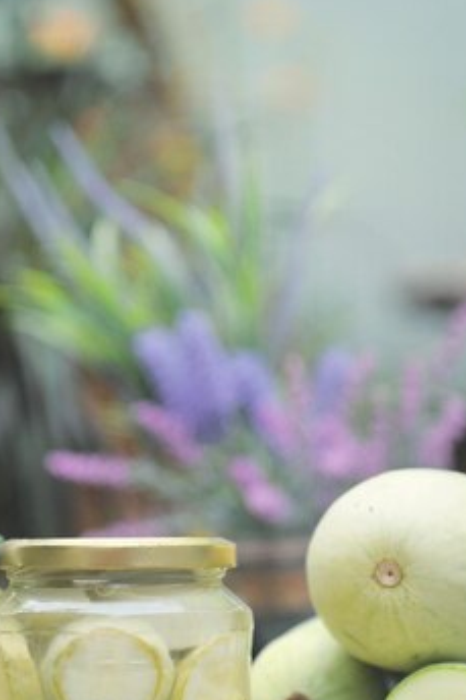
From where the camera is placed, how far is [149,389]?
1719 millimetres

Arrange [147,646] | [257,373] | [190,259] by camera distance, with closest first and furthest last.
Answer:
[147,646], [257,373], [190,259]

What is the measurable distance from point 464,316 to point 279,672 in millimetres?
726

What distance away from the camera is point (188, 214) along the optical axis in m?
1.91

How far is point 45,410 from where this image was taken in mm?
3014

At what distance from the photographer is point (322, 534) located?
0.84 meters

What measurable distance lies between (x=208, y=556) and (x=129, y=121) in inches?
120

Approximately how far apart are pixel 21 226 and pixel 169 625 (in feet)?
8.42

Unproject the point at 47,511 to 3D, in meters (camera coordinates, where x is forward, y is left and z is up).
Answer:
(3.02, 0.34, -0.30)

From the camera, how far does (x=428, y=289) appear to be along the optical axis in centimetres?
495

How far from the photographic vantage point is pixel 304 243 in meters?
1.74

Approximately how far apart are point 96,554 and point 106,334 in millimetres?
1052

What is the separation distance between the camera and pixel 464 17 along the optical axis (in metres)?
5.37

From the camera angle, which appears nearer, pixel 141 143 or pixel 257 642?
pixel 257 642

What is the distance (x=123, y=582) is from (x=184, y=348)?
75 cm

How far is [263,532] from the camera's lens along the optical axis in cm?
141

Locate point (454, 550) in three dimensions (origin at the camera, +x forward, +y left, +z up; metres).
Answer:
(0.83, -0.11, -0.10)

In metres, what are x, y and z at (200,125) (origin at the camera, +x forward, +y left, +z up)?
(4.03, 0.08, 0.54)

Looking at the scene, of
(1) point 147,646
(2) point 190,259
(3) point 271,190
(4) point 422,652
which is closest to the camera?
(1) point 147,646

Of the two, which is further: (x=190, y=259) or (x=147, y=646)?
(x=190, y=259)

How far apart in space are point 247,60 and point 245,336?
3.70 metres

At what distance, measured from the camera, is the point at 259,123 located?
4.99 m

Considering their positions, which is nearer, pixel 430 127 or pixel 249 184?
pixel 249 184
